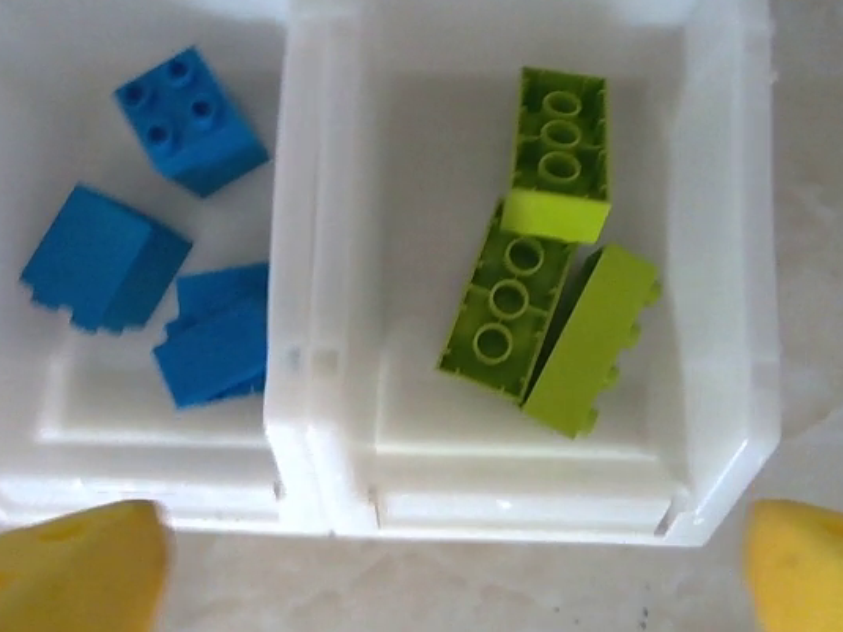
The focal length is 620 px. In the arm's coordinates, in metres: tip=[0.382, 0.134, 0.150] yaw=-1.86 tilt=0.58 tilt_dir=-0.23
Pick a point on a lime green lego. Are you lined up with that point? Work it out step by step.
Lime green lego: at (558, 197)
Spot straight below the gripper: (467, 441)
Gap right in the picture ≈ 0.028 m
Gap up in the picture ≈ 0.077 m
Picture right, in the arm's axes = (cos(yaw), sin(yaw)) = (cos(-1.86), sin(-1.86)) = (-0.285, -0.958)
Picture up, in the arm's axes = (-sin(yaw), cos(yaw)) = (0.958, -0.285)
Move = gap right · picture right + gap up · picture up = 0.028 · (-0.285, -0.958) + 0.077 · (0.958, -0.285) = (0.066, -0.049) m
New position = tip + move = (0.382, 0.134) + (0.066, -0.049) = (0.448, 0.085) m
Distance to move = √(0.066² + (-0.049)²) = 0.082 m
Lined up (within 0.02 m)? 0.082 ≥ 0.02, so no
